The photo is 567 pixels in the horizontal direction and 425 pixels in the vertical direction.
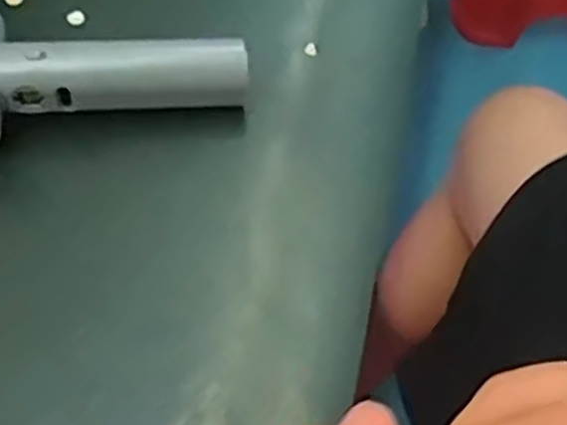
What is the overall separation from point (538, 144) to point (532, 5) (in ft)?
2.18

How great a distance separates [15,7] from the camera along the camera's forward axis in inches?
14.83

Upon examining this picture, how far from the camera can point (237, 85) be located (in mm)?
336

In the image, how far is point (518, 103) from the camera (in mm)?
662

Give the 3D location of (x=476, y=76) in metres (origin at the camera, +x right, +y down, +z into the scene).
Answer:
(0.342, -0.241, 1.390)

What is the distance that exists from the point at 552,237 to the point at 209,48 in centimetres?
33.0

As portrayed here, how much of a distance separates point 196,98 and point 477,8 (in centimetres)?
106.1

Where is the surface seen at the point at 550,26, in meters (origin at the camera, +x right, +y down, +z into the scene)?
(0.426, -0.297, 1.249)

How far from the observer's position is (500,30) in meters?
1.30

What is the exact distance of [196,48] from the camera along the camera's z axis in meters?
0.33

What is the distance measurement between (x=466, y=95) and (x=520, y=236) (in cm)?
89.2

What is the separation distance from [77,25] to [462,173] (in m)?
0.43

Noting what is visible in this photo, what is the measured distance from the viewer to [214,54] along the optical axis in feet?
1.07

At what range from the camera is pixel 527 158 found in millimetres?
658

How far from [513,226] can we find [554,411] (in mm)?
402

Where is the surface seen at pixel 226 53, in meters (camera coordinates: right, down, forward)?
(-0.024, -0.066, 0.328)

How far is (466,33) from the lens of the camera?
1345 millimetres

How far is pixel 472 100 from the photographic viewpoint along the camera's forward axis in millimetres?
1423
